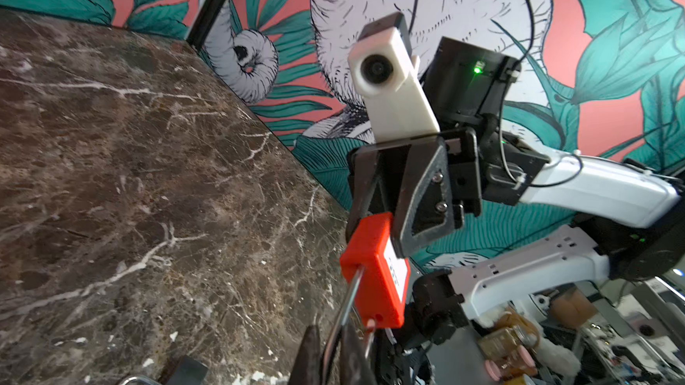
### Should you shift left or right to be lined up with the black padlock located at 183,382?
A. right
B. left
B. left

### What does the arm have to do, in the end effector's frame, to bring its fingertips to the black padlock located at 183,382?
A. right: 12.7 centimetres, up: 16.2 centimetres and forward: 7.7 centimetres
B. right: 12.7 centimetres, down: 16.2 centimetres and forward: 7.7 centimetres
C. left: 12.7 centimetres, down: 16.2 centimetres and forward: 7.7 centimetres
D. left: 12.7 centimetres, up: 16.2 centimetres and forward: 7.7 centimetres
C. left: 12.7 centimetres, down: 16.2 centimetres and forward: 7.7 centimetres

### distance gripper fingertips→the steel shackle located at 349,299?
1.6 centimetres

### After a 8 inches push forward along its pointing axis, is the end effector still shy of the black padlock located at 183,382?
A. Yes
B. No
B. No

